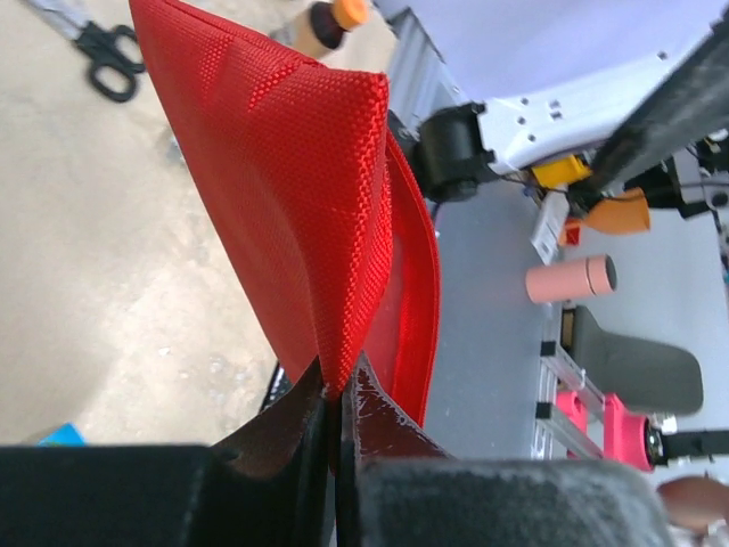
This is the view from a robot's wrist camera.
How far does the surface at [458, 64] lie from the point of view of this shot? About 29.6 inches.
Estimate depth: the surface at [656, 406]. About 83.8 inches.
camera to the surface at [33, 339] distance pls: About 11.5 inches.
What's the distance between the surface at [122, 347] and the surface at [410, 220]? About 10.3 inches.
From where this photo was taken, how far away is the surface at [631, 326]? About 94.8 inches.
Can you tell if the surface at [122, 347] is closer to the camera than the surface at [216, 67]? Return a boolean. False
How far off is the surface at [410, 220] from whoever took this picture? About 5.8 inches.
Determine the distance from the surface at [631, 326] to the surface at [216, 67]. About 105.9 inches.
